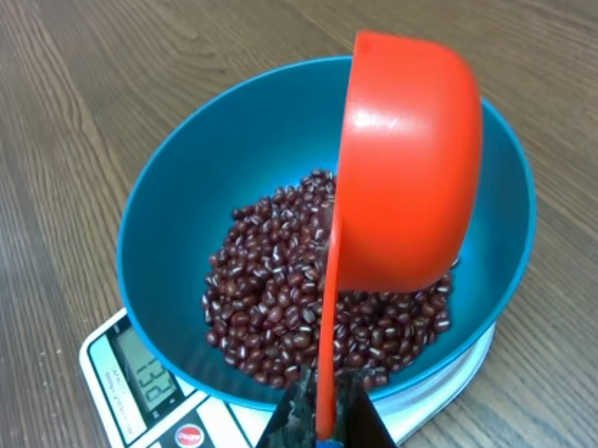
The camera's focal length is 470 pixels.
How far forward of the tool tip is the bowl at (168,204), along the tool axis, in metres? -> 0.133 metres
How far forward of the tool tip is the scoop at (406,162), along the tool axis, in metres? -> 0.024 metres
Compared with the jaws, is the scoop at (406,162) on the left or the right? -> Right
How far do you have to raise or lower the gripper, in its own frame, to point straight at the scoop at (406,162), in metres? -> 0.043 metres up
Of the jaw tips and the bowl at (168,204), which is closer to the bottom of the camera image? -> The jaw tips
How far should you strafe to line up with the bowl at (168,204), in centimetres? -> 8.0 centimetres to the left
